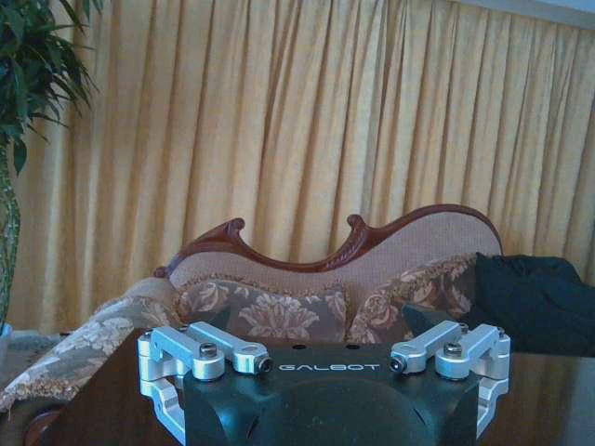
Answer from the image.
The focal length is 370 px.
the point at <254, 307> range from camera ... 1.43 meters
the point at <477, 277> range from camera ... 1.40 meters
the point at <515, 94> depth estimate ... 2.40 meters
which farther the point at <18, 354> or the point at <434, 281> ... The point at <18, 354>
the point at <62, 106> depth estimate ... 2.00 meters
